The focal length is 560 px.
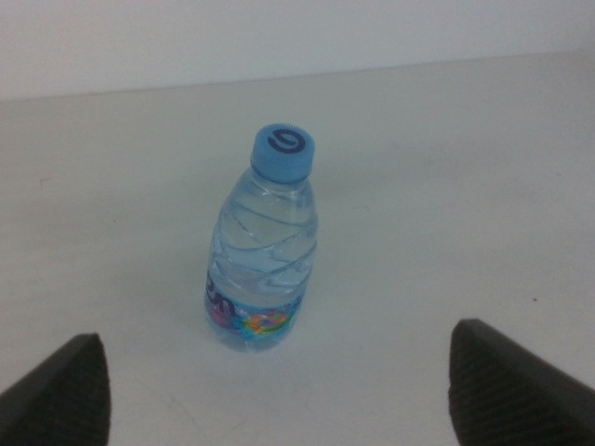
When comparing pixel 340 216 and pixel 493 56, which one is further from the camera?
pixel 493 56

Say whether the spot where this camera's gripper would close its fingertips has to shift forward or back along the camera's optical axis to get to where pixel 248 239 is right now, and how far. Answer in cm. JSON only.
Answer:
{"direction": "forward", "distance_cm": 18.3}

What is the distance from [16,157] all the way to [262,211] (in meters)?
0.316

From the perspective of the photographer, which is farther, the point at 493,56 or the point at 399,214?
the point at 493,56

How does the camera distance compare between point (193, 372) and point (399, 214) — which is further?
point (399, 214)

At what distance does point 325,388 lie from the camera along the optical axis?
1.244ft

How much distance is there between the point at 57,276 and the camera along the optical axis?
40.9 centimetres

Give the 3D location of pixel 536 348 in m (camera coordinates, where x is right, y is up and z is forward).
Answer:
(0.179, -0.095, 0.435)

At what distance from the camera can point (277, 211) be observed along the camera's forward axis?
0.293 m

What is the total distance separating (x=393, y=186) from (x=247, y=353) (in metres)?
0.252

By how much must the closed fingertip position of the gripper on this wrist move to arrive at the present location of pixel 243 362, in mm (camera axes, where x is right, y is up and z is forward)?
(-34, -64, 264)

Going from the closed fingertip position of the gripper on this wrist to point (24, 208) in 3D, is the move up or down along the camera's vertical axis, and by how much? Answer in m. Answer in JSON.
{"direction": "up", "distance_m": 0.043}

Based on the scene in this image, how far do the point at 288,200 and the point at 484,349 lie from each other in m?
0.194

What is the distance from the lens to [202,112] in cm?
59.0

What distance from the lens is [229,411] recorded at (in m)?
0.355

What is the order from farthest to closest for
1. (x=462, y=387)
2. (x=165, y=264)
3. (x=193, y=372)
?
(x=165, y=264) > (x=193, y=372) > (x=462, y=387)

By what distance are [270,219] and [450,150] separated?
383mm

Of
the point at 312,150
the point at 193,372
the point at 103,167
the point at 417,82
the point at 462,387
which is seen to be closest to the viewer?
the point at 462,387

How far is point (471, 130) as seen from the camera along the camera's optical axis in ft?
2.166

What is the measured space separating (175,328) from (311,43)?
1.242 feet

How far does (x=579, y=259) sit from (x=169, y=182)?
376 millimetres

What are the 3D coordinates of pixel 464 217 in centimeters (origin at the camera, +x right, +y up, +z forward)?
(15.7, 0.5, 54.1)

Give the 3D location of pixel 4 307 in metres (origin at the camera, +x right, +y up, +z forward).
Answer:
(-0.204, -0.059, 0.383)

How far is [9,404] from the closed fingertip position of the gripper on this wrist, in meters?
0.055

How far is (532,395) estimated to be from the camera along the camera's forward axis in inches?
3.55

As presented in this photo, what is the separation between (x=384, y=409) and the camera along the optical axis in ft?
1.234

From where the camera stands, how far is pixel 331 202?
533 millimetres
